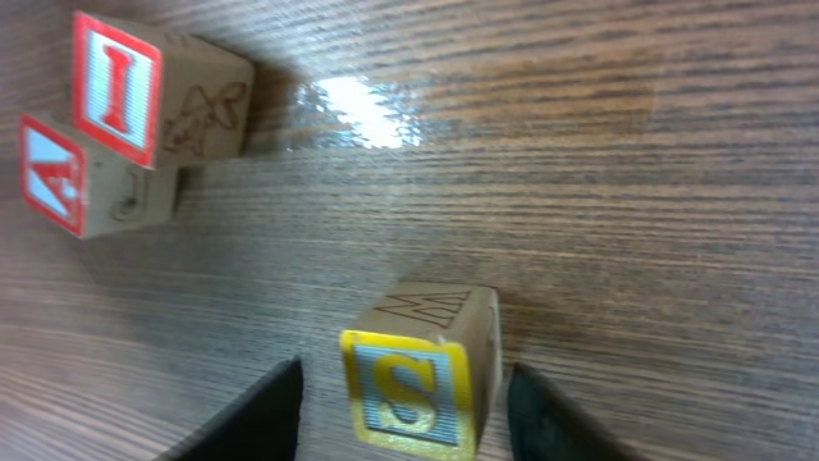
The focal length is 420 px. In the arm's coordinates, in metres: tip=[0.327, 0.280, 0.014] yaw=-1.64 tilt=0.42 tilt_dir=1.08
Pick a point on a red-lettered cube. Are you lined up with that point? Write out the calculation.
Red-lettered cube: pixel (100, 196)
Going straight down, the gripper lands at: (404, 382)
Gap right in the picture: about -0.096 m
Gap up in the picture: about 0.035 m
Picture right, in the arm's axes = (cos(yaw), sin(yaw)) = (cos(-1.64), sin(-1.64)) = (-0.069, -0.998)
Picture up, in the arm's axes = (-sin(yaw), cos(yaw)) = (0.998, -0.069)
Move = gap right * picture right + gap up * picture up = -0.096 * (-0.069, -0.998) + 0.035 * (0.998, -0.069) = (0.042, 0.093) m
New position = tip + move = (0.327, 0.280) + (0.042, 0.093) = (0.369, 0.373) m
Length of the move = sqrt(0.042^2 + 0.093^2) = 0.102 m
Lined up (within 0.02 m)? 0.102 >= 0.02, so no
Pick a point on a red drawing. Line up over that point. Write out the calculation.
Red drawing: pixel (206, 113)
Going straight down, the gripper lands at: (404, 382)
Gap right in the picture: about -0.061 m
Gap up in the picture: about 0.059 m
Picture right, in the arm's axes = (cos(yaw), sin(yaw)) = (cos(-1.64), sin(-1.64)) = (-0.069, -0.998)
Picture up, in the arm's axes = (-sin(yaw), cos(yaw)) = (0.998, -0.069)
Move = gap right * picture right + gap up * picture up = -0.061 * (-0.069, -0.998) + 0.059 * (0.998, -0.069) = (0.063, 0.057) m
New position = tip + move = (0.327, 0.280) + (0.063, 0.057) = (0.390, 0.337) m
Length of the move = sqrt(0.063^2 + 0.057^2) = 0.085 m
Lined up before the move (within 0.02 m)? 0.085 >= 0.02, so no
